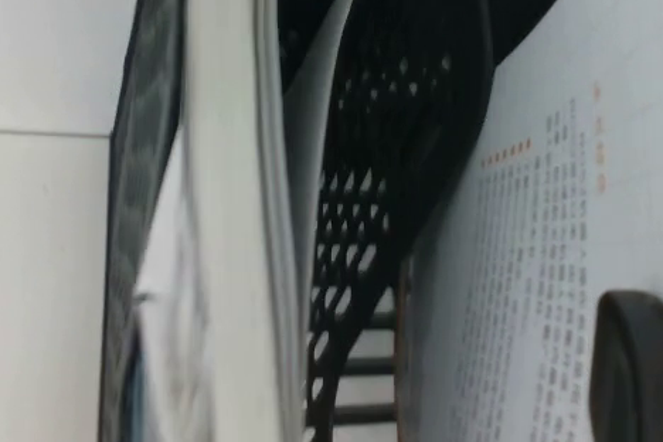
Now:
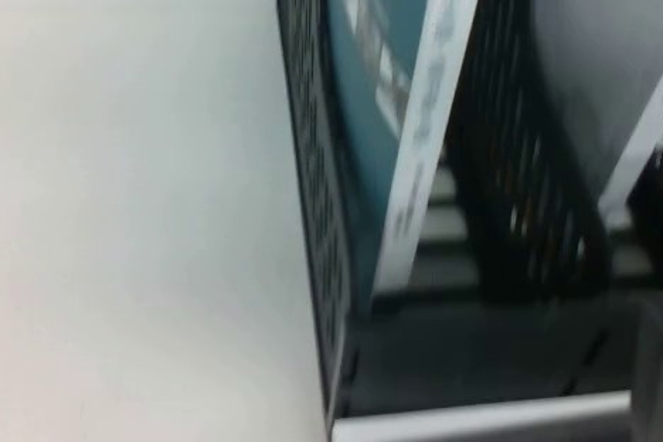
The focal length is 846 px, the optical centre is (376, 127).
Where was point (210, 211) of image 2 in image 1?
[9, 371]
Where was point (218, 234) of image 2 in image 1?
[15, 402]
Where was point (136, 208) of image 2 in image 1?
out of view
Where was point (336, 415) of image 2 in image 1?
out of view
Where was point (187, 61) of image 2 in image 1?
[4, 154]
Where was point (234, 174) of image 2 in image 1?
[40, 322]
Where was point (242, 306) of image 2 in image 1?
out of view
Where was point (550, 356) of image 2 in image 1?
out of view
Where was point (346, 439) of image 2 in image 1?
out of view
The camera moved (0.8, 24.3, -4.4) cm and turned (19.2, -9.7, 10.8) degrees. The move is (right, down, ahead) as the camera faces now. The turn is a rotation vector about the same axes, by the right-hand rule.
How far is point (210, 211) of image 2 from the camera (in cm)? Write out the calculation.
In image 1: (9, 371)
Lens distortion: small
Corrected for the turn = (9, 371) rotated by (-19.2, 9.7, -10.8) degrees = (205, 762)
Shift in y = 762 - 211 = 551 px
Pixels from centre = 762 - 127 = 635 px
Depth = (focal length * move down - pixels from centre * move ahead) / shift = (846 * 24.3 - 635 * (-4.4)) / 551 = (20557.8 - (-2794)) / 551 = 23351.8 / 551 = 42.4 cm
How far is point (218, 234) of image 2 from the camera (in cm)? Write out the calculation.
In image 1: (15, 402)
Lens distortion: small
Corrected for the turn = (15, 402) rotated by (-19.2, 9.7, -10.8) degrees = (214, 804)
Shift in y = 804 - 234 = 570 px
Pixels from centre = 804 - 127 = 677 px
Depth = (focal length * move down - pixels from centre * move ahead) / shift = (846 * 24.3 - 677 * (-4.4)) / 570 = (20557.8 - (-2978.8)) / 570 = 23536.6 / 570 = 41.3 cm
